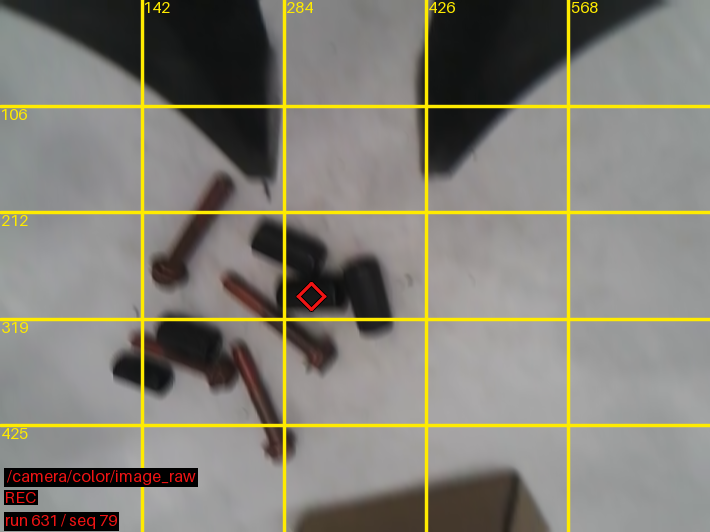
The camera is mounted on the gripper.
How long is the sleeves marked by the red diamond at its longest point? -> 0.032 m
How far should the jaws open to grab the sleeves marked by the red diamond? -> 0.015 m
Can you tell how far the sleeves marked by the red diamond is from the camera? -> 0.239 m
